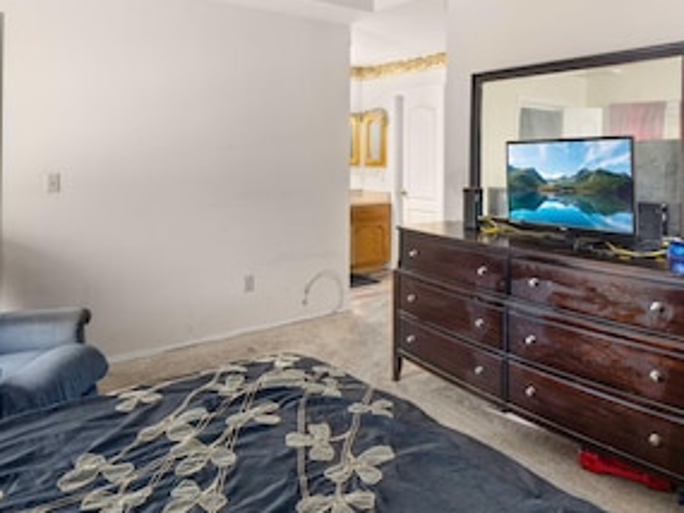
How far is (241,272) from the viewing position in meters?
4.30

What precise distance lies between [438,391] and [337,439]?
1.95m

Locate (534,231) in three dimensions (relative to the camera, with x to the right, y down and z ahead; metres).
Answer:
(1.02, -0.16, 2.87)

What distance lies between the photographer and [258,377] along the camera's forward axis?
1.78 m

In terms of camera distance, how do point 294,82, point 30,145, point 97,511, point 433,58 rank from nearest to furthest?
point 97,511 < point 30,145 < point 294,82 < point 433,58

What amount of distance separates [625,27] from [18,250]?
356 cm

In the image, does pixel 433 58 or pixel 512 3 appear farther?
pixel 433 58

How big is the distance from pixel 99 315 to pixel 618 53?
3347mm

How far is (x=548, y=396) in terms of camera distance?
2.45m

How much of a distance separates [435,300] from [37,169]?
8.06 feet

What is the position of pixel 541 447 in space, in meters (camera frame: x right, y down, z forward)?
(0.94, 0.84, 2.72)

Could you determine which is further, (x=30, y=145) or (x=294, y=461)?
(x=30, y=145)

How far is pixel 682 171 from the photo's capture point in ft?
7.33

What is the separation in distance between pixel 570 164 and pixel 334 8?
226 centimetres

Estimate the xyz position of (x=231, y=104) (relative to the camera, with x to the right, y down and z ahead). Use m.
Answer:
(-0.79, -1.15, 4.02)

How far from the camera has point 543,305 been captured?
242 cm

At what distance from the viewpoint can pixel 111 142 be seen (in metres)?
3.62

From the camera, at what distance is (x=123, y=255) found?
3.80 metres

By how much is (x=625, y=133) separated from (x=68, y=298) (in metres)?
3.29

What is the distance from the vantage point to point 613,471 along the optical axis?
245 cm

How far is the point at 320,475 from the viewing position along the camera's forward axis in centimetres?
128

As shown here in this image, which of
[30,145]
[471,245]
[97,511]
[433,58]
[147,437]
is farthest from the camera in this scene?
[433,58]

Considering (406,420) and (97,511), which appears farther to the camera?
(406,420)
